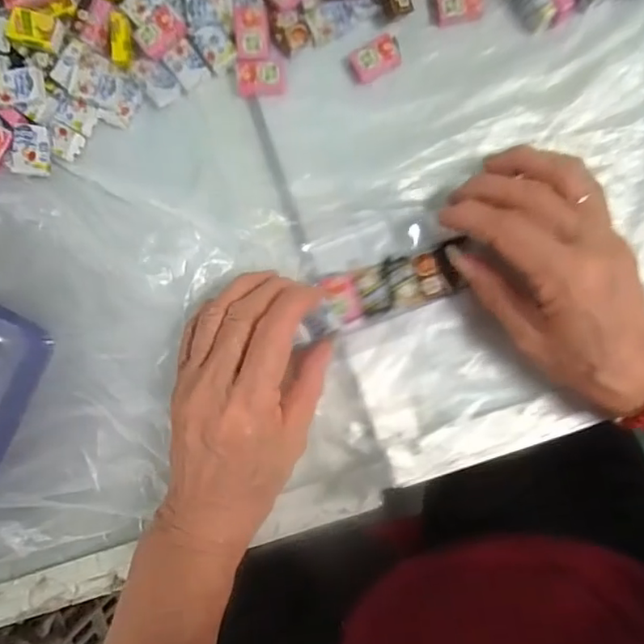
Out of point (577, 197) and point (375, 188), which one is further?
point (375, 188)

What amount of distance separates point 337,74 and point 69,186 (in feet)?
0.534

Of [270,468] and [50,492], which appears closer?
[270,468]

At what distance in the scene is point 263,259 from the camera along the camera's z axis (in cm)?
32.8

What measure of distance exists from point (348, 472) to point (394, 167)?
17.0cm

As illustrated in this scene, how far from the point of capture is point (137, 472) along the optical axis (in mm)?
328

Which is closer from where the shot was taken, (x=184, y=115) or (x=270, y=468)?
(x=270, y=468)

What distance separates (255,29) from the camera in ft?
1.048

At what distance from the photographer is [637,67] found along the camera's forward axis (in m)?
0.318

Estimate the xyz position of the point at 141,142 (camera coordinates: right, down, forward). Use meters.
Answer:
(-0.102, -0.102, 0.339)

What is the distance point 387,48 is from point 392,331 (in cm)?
15.3

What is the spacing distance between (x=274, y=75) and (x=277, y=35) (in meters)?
0.023

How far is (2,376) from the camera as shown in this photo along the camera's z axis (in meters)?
0.309

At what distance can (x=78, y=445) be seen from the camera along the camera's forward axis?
326mm

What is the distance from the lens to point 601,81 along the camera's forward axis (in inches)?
12.50

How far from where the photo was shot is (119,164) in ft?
1.106

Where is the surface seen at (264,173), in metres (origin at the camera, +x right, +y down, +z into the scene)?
(-0.032, -0.083, 0.331)

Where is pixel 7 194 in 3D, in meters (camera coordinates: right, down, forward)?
(-0.176, -0.071, 0.336)

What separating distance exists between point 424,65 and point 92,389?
259 mm

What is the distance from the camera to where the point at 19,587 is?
1.116 feet

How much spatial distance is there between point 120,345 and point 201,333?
0.069 m
